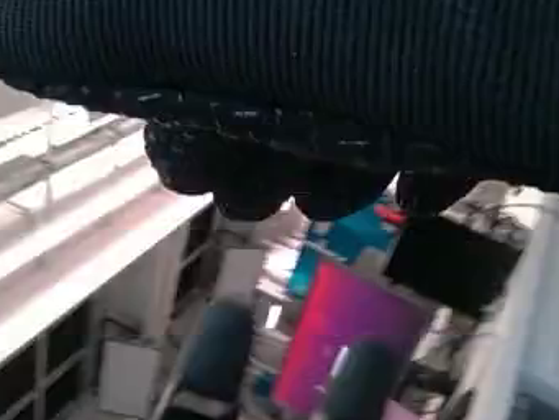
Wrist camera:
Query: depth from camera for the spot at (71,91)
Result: ~3.1 inches.
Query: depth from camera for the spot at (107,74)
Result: ~2.9 inches.
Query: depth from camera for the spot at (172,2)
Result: ~2.7 inches.
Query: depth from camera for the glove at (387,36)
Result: ~2.5 inches.
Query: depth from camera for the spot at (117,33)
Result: ~2.8 inches.
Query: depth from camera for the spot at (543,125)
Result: ~2.4 inches.
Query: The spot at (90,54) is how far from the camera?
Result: ~2.9 inches.
